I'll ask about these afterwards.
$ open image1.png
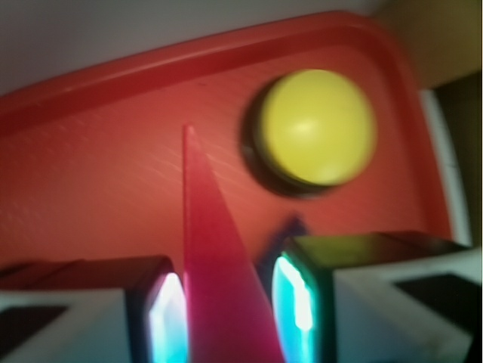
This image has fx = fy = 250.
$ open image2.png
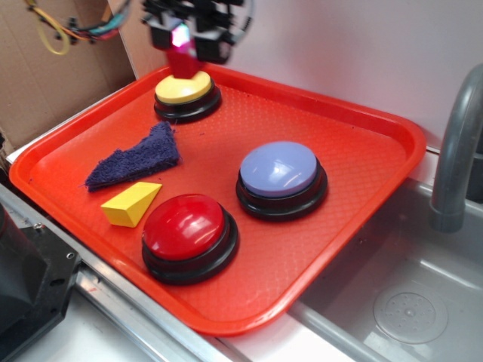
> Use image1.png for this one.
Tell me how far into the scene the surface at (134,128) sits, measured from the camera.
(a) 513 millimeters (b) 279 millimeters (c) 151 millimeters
c
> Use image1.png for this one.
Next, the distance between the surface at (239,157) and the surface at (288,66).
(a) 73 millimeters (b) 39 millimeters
a
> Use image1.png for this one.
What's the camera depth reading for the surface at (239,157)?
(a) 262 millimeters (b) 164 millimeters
b
